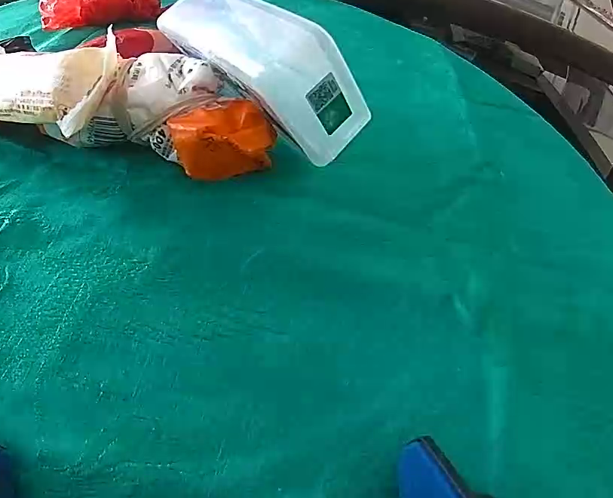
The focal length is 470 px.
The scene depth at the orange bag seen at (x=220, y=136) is 16.2 cm.
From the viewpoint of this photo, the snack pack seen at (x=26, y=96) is 13.9 cm away.
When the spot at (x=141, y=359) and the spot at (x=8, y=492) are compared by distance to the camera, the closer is the spot at (x=8, y=492).
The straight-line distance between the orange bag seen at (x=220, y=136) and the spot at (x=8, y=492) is 13.2 cm.
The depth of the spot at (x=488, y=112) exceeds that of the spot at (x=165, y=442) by 16.4 cm.
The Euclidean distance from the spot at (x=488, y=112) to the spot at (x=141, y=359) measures 24.8 cm.
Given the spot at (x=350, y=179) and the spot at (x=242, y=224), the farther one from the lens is the spot at (x=350, y=179).
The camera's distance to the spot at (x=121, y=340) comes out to 12.1 cm.
